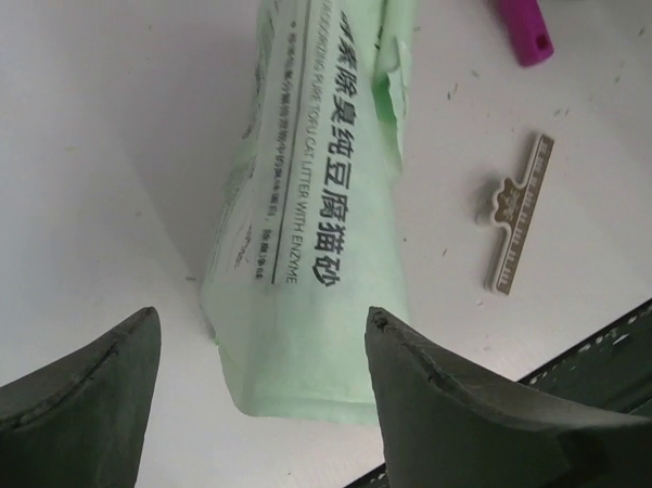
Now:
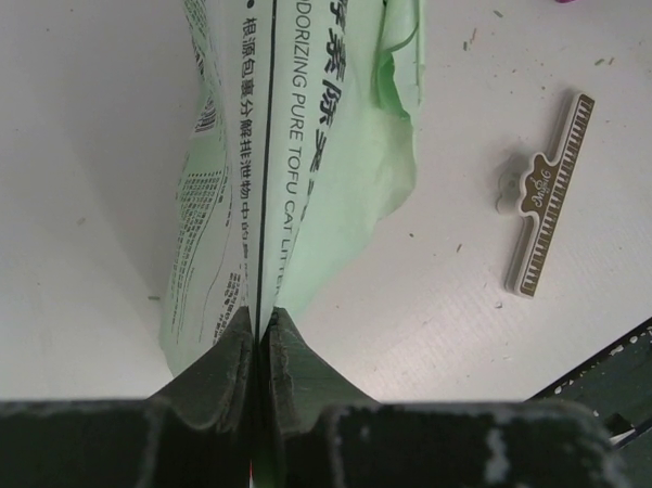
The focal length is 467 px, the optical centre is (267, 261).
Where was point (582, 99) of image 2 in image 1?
[543, 138]
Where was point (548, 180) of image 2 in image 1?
[517, 199]
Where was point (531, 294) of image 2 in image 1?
[506, 292]
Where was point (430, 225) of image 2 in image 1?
[420, 232]
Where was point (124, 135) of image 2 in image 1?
[178, 150]
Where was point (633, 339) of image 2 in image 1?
[598, 339]
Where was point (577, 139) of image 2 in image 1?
[541, 169]
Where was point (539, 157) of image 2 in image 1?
[508, 180]
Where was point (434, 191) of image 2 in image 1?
[424, 205]
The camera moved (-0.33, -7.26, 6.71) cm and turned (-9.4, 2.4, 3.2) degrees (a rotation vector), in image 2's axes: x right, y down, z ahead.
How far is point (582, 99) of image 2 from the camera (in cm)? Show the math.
Match in image 1: (543, 138)
Lens distortion: small
With the camera's turn undone = (543, 138) rotated by (9.4, -2.4, -3.2) degrees = (523, 40)
Parallax in x = 523 - 582 = -59 px
Pixels from centre = 523 - 267 = 256 px
Depth = (focal length * move right - pixels from centre * move ahead) / parallax = (467 * (-0.33) - 256 * 6.71) / (-59) = (-154.11 - 1717.76) / (-59) = -1871.87 / (-59) = 31.7 cm
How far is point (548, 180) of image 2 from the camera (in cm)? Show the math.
Match in image 1: (517, 199)
Lens distortion: small
With the camera's turn undone = (517, 199) rotated by (9.4, -2.4, -3.2) degrees = (495, 107)
Parallax in y = 107 - 180 = -73 px
Pixels from centre = 107 - 261 = -154 px
Depth = (focal length * move down - pixels from centre * move ahead) / parallax = (467 * (-7.26) - (-154) * 6.71) / (-73) = (-3390.42 - (-1033.34)) / (-73) = -2357.08 / (-73) = 32.3 cm
